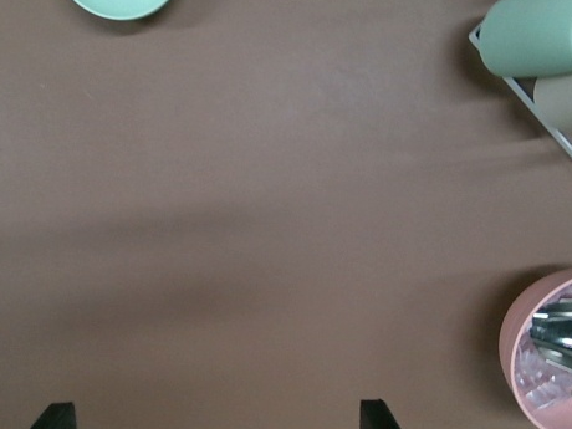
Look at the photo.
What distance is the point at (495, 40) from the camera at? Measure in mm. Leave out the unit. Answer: 476
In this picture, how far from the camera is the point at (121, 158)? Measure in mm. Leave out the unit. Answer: 546
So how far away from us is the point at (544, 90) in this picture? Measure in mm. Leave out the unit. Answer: 491
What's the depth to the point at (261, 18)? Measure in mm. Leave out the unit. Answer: 533
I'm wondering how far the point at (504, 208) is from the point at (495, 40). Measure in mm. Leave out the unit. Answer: 194
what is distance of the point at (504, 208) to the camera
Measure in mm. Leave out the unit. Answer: 575
